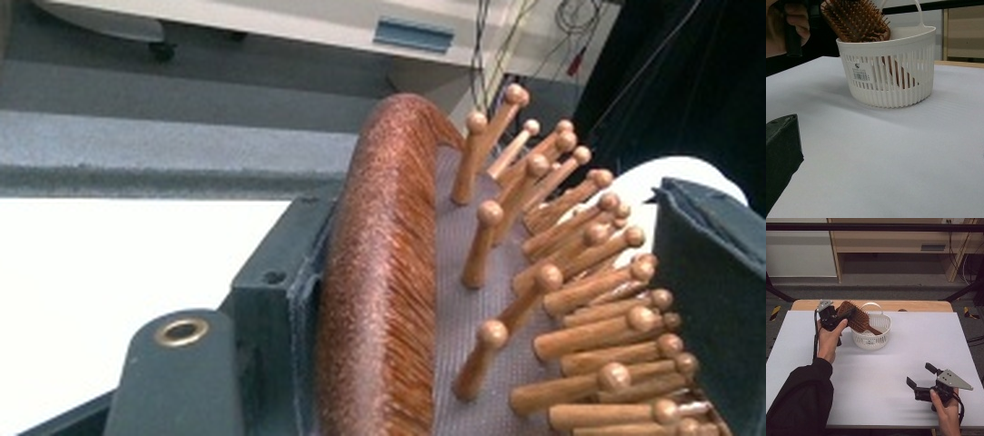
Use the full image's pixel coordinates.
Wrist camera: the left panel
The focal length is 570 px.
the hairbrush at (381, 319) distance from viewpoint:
7 cm
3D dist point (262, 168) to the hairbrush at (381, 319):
140 cm
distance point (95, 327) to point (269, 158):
125 cm
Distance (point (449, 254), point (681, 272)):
4 cm
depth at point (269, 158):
147 cm
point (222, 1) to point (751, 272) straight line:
128 cm
